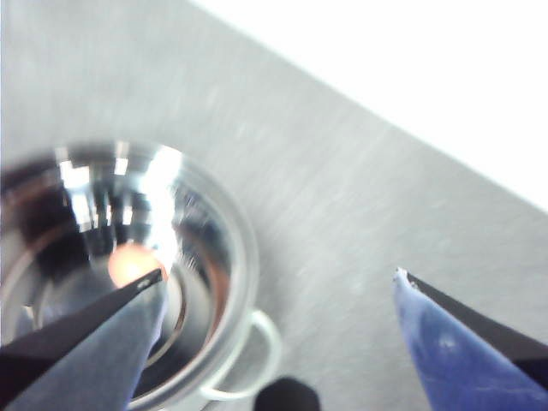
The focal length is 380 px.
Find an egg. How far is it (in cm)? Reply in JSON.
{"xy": [128, 264], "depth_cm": 38.3}
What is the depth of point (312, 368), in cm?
41.7
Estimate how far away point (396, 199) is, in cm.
58.7
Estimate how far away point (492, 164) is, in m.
0.655
